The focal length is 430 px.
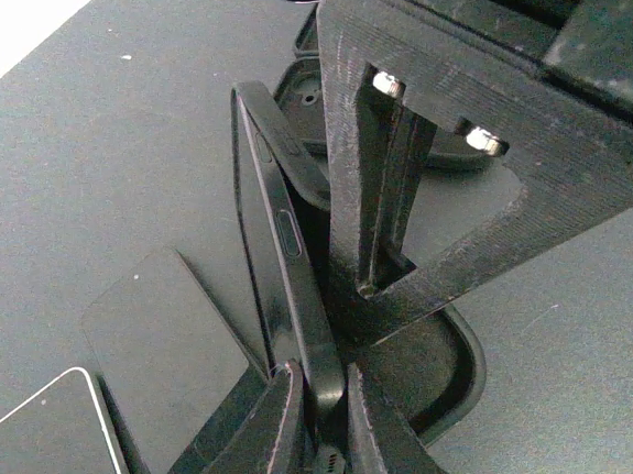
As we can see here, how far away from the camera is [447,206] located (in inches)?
9.07

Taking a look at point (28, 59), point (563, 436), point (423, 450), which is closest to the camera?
point (423, 450)

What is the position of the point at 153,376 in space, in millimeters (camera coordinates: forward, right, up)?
(224, -85, -73)

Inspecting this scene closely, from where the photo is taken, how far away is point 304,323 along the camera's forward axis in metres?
0.093

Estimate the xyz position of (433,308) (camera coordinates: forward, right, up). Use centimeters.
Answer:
(9.3, 2.5, -1.6)

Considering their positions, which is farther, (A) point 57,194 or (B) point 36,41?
(B) point 36,41

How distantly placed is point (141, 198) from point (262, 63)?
0.139 m

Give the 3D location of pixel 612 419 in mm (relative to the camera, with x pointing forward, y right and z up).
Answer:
(164, 116, -72)

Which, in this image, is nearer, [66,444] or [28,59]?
[66,444]

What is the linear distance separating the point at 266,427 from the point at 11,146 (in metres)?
0.422

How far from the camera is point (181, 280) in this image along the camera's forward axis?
0.248 m

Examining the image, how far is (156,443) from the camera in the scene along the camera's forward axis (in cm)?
20.6

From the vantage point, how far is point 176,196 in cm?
29.2

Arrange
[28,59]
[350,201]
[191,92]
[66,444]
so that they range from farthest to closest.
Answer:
1. [28,59]
2. [191,92]
3. [66,444]
4. [350,201]

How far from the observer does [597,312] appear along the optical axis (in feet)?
0.604

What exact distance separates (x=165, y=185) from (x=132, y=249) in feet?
0.165

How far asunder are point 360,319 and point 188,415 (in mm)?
140

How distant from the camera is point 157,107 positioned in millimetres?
347

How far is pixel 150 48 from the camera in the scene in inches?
15.49

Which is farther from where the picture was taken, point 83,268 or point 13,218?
point 13,218

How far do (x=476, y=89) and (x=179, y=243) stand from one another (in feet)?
0.771

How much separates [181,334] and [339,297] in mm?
148

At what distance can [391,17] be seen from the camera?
2.75 inches
